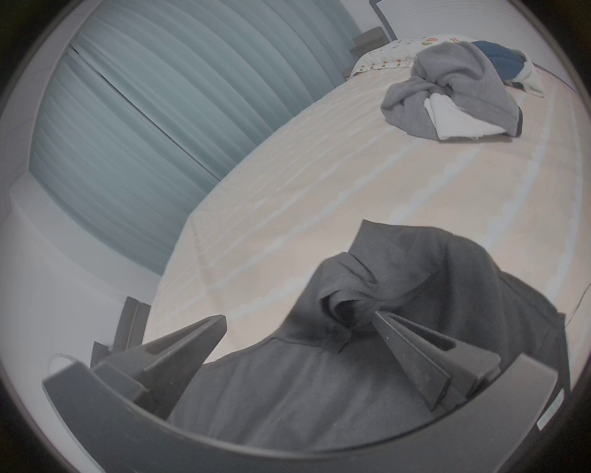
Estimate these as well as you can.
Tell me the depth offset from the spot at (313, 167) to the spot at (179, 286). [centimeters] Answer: ~11.4 cm.
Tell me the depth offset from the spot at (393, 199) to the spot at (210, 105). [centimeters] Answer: ~67.5 cm.
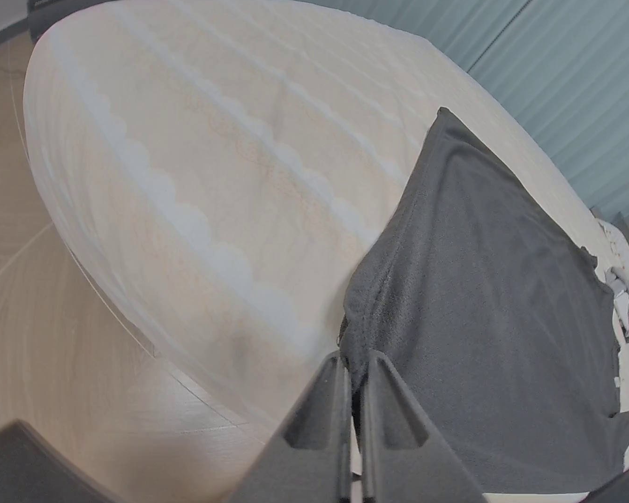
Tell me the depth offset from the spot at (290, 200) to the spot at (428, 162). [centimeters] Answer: ~7.5 cm.
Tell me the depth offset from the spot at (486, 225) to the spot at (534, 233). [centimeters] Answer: ~4.5 cm.
